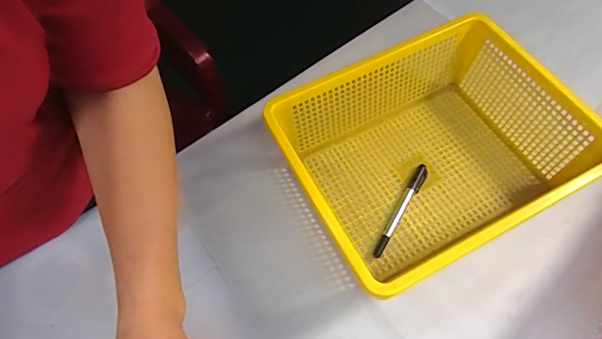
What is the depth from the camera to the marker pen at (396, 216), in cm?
48.7
